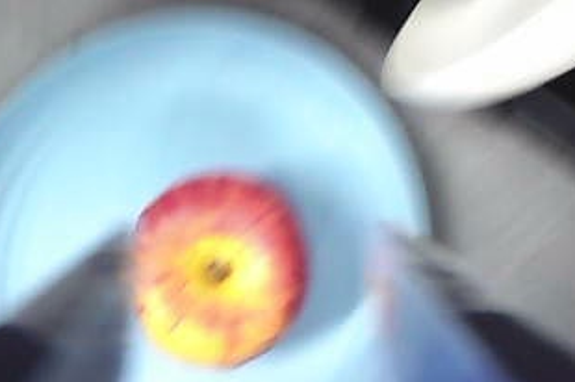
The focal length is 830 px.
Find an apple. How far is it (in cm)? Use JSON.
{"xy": [217, 253], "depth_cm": 28.6}
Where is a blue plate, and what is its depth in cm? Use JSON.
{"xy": [164, 97], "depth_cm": 37.8}
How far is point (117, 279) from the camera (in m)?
0.112
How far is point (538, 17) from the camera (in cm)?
21.1
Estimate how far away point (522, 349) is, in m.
0.092
